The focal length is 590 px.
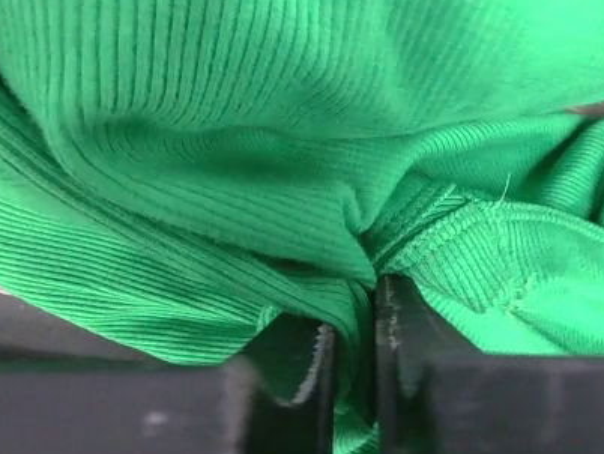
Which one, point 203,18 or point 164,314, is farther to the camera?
point 164,314

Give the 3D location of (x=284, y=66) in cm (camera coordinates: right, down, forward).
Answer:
(-0.2, -2.4, 8.7)

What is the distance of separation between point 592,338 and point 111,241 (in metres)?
0.120

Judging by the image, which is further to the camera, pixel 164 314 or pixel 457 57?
pixel 164 314

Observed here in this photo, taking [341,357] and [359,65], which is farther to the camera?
[341,357]

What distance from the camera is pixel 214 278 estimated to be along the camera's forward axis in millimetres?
114

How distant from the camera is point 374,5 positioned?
8.3cm

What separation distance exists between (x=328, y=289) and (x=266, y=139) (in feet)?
0.102

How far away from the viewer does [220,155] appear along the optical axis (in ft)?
0.366

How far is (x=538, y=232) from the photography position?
0.135m

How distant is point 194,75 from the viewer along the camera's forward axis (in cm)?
8.8

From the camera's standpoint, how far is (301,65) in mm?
88

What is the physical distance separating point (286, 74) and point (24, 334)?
10.8cm

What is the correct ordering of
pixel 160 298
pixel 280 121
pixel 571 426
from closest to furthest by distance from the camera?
pixel 571 426
pixel 280 121
pixel 160 298

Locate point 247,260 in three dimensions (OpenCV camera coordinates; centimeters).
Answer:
(-1.0, 0.6, 11.4)

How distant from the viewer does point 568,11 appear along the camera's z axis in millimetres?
85

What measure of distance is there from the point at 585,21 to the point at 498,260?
61mm

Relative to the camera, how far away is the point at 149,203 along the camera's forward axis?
0.107 m

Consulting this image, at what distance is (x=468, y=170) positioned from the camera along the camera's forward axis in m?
0.138

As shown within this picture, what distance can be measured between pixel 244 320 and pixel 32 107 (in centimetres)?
5.5

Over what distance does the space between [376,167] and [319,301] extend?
0.030m

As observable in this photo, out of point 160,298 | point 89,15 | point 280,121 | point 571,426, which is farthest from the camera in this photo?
point 160,298

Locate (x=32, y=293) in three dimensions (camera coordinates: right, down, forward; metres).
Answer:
(-0.055, 0.014, 0.129)
